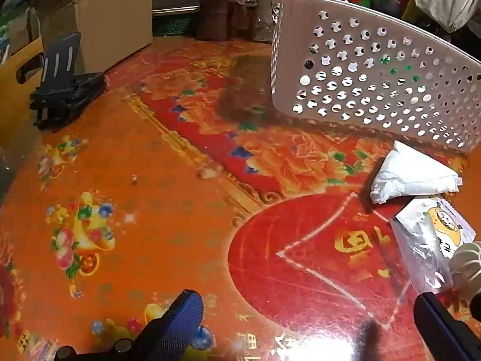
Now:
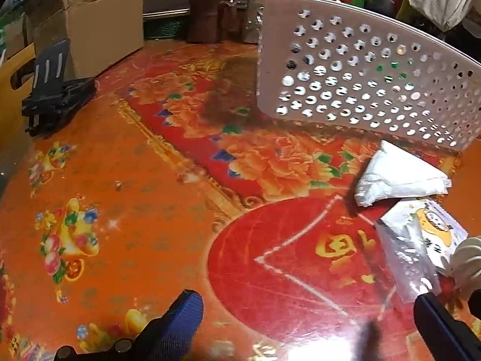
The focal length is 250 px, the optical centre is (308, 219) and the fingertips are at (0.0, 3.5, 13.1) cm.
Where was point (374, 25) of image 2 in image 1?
[390, 28]
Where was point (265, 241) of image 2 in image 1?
[285, 236]
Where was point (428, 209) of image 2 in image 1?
[440, 208]
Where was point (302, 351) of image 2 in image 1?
[323, 342]
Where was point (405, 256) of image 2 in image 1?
[419, 251]
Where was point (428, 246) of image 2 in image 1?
[439, 244]
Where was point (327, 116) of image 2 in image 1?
[341, 116]
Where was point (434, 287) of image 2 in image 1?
[447, 282]
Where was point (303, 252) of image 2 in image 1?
[322, 247]
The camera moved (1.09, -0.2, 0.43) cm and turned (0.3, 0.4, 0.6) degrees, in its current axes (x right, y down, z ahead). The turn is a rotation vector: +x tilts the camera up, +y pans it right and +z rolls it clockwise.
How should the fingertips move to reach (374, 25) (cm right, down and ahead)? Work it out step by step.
Match in image 1: (390, 28)
Lens distortion: too large to triangulate
Depth ≈ 13.8 cm
Right of the camera ≈ 4.9 cm
Down from the camera ≈ -14.3 cm
Offset = (right, down, depth) − fingertips = (4.9, -14.3, 13.8) − (0.0, 3.5, 13.1) = (4.9, -17.8, 0.7) cm
Between the fingers? no
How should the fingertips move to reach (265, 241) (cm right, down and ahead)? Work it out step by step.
Match in image 1: (285, 236)
Lens distortion: too large to triangulate
Depth ≈ 15.2 cm
Right of the camera = (x − centre x) × depth / focal length = (265 − 308) × 15.2 / 250 = -2.6 cm
Down from the camera = (y − centre y) × depth / focal length = (241 − 219) × 15.2 / 250 = 1.3 cm
Offset = (right, down, depth) − fingertips = (-2.6, 1.3, 15.2) − (0.0, 3.5, 13.1) = (-2.6, -2.2, 2.1) cm
Between the fingers? no
